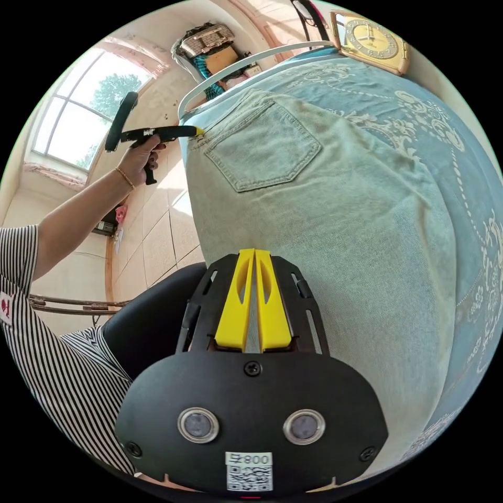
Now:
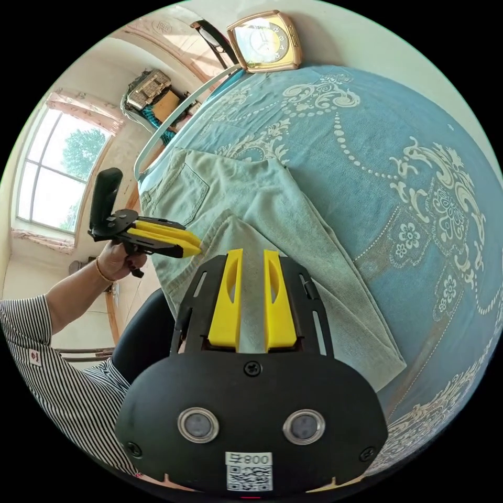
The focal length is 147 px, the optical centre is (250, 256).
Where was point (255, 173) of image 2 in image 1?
[399, 166]
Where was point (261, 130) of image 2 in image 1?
[384, 117]
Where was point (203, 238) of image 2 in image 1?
[319, 216]
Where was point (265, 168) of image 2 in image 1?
[411, 168]
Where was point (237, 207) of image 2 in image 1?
[379, 196]
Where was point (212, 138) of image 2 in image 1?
[309, 95]
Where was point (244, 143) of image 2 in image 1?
[365, 119]
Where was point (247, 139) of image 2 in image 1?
[367, 117]
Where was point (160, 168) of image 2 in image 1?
[217, 109]
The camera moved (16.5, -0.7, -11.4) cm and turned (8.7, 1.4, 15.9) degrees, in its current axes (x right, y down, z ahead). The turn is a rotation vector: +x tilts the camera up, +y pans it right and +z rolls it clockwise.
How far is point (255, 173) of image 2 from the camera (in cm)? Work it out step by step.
Match in image 1: (399, 166)
Lens distortion: too large to triangulate
Depth by eye ~ 25.9 cm
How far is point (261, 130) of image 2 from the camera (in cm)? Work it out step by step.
Match in image 1: (384, 117)
Lens distortion: too large to triangulate
Depth by eye ~ 30.4 cm
